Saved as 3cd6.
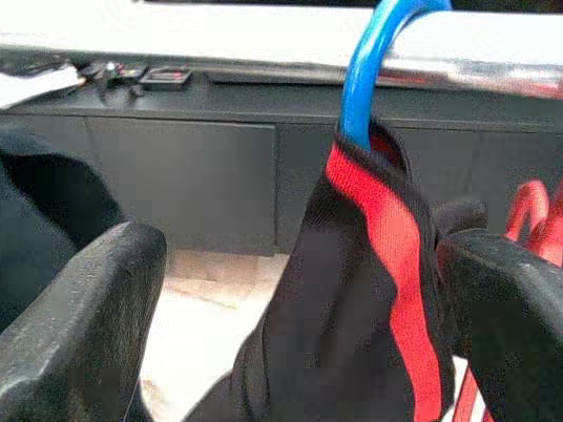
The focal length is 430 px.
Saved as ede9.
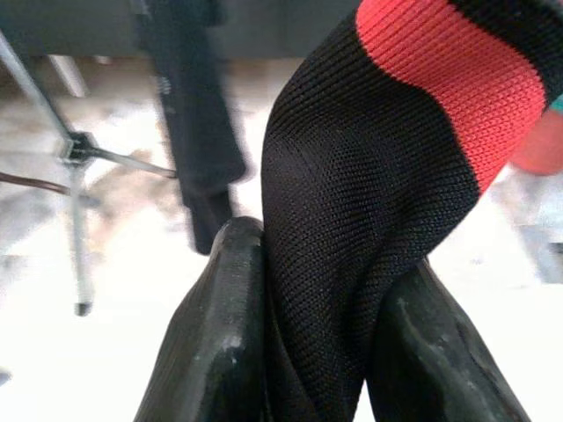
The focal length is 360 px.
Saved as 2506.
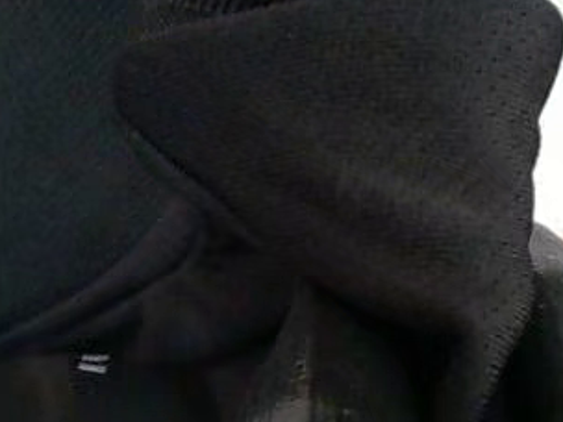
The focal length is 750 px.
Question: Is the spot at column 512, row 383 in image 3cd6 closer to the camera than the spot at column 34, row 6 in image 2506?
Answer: yep

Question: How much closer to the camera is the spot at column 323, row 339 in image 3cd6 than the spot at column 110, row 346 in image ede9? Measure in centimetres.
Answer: 60.5 cm

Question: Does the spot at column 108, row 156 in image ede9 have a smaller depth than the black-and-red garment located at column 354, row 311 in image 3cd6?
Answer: nope

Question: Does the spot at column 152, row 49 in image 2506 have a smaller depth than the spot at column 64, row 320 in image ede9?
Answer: yep

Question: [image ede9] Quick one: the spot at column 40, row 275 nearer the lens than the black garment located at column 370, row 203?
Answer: nope

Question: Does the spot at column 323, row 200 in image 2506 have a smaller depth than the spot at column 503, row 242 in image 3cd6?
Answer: yep

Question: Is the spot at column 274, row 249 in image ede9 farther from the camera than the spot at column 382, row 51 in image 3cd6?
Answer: nope

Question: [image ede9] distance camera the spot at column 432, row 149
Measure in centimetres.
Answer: 6.1 cm

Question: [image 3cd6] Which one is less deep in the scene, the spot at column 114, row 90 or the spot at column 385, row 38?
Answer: the spot at column 385, row 38

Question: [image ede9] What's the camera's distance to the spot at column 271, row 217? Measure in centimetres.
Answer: 6.9 cm

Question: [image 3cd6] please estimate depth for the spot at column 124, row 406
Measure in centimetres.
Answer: 7.7 cm

